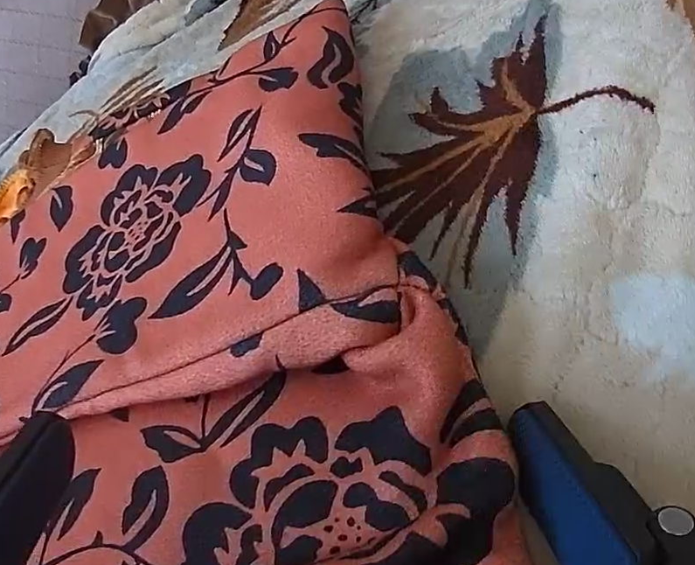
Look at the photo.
Depth to the cream leaf-print blanket seen at x=667, y=208, please. I need it in cm. Answer in JSON. -> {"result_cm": 11.7}
Depth to pixel x=218, y=411, please. I need it in cm. Answer in JSON. -> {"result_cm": 13.7}
Depth to pixel x=156, y=463, please. I need it in cm. Answer in JSON. -> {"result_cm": 13.3}
Depth to pixel x=159, y=313, please. I need it in cm. Answer in JSON. -> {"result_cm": 15.9}
Depth to pixel x=305, y=531, please. I need it in cm. Answer in JSON. -> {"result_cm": 10.6}
Depth to pixel x=684, y=247, please. I need it in cm. Answer in JSON. -> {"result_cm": 10.9}
From where the camera is, is pixel x=455, y=151 the more distant one compared to pixel x=3, y=117? Answer in JSON. -> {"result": false}
Distance of the cream leaf-print blanket seen at x=667, y=208 relative to pixel x=3, y=117? I need it in cm. Answer in JSON. -> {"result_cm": 58.7}
